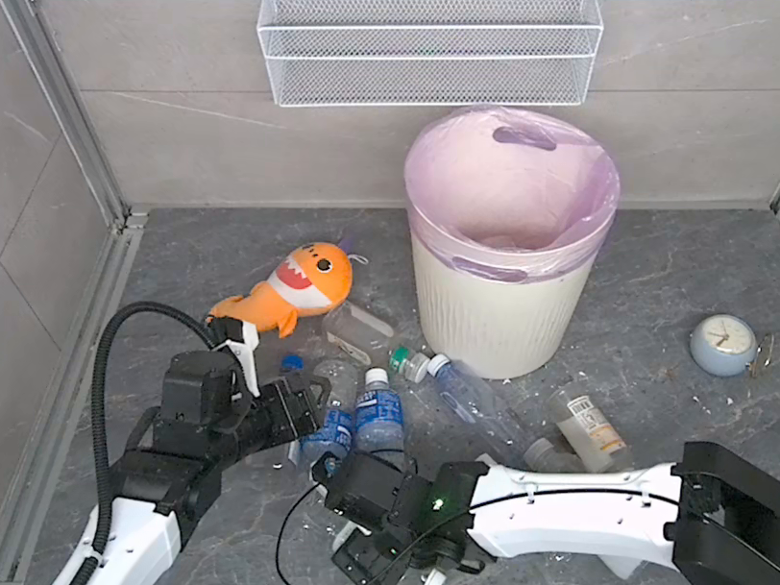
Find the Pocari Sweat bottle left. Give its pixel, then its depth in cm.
(334, 436), 89.2 cm
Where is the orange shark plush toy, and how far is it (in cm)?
(311, 279), 101.7 cm
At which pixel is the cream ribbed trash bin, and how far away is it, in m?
(473, 324), 0.904 m
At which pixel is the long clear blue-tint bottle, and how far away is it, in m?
(466, 391), 0.945 m
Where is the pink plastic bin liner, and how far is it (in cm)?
(515, 195), 101.7 cm
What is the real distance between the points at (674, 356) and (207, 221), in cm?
79.5
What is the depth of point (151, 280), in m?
1.135
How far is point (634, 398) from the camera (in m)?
1.001
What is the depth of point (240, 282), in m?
1.125
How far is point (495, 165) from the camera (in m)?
0.973
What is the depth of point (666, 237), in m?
1.190
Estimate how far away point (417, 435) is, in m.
0.961
